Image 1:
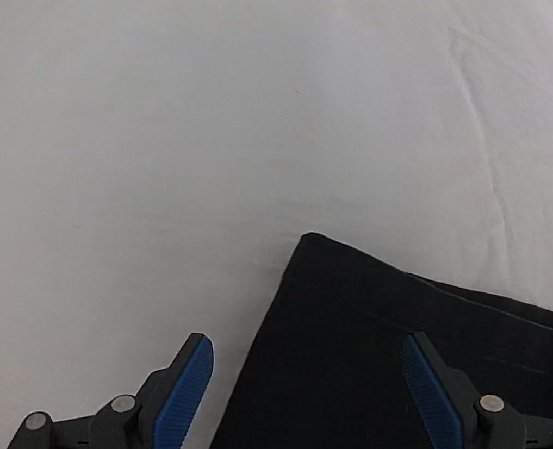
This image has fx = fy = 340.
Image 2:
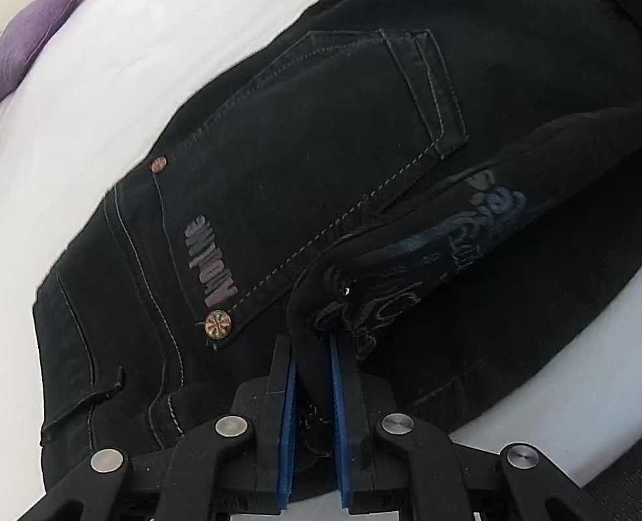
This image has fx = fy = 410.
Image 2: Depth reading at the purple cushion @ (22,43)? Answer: 722 mm.
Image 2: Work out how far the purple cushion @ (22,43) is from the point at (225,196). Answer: 1036 mm.
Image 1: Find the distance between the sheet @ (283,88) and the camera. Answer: 174 mm.
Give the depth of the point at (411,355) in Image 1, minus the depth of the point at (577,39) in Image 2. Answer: -44 mm.
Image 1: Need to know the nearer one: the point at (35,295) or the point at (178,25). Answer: The point at (35,295).
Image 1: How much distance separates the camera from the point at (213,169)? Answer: 163 mm.
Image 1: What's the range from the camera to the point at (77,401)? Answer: 134 mm.
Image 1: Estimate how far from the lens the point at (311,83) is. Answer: 173 mm.
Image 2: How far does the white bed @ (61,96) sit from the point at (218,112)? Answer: 464 mm.
